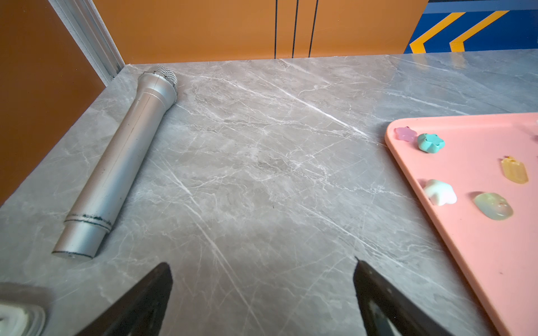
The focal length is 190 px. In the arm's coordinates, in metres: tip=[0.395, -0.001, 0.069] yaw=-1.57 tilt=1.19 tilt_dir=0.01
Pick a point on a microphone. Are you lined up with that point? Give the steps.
Microphone: pixel (90, 218)
Going straight down, the gripper lands at: (264, 293)
Gap right in the image: about -0.135 m
Gap up in the image: about 0.043 m
Image right, in the arm's axes = (cos(yaw), sin(yaw)) = (cos(-1.57), sin(-1.57)) = (0.001, -1.000)
Image up, in the arm's axes = (-sin(yaw), cos(yaw)) = (1.000, 0.001)
Move = gap right * image right + gap up * image up = -0.135 * (0.001, -1.000) + 0.043 * (1.000, 0.001) = (0.043, 0.135) m
New position = tip + move = (0.395, -0.001) + (0.043, 0.135) = (0.438, 0.134) m
Length of the move = sqrt(0.043^2 + 0.135^2) = 0.142 m
Lined up (within 0.02 m)? 0.142 >= 0.02, so no
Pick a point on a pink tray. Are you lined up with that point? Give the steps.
Pink tray: pixel (471, 160)
Going straight down, the gripper lands at: (264, 293)
Gap right in the image: about 0.223 m
Gap up in the image: about 0.112 m
Image right, in the arm's axes = (cos(yaw), sin(yaw)) = (cos(-1.57), sin(-1.57)) = (0.001, -1.000)
Image up, in the arm's axes = (-sin(yaw), cos(yaw)) = (1.000, 0.001)
Move = gap right * image right + gap up * image up = 0.223 * (0.001, -1.000) + 0.112 * (1.000, 0.001) = (0.112, -0.223) m
New position = tip + move = (0.395, -0.001) + (0.112, -0.223) = (0.507, -0.224) m
Length of the move = sqrt(0.112^2 + (-0.223)^2) = 0.250 m
Lined up (within 0.02 m)? 0.250 >= 0.02, so no
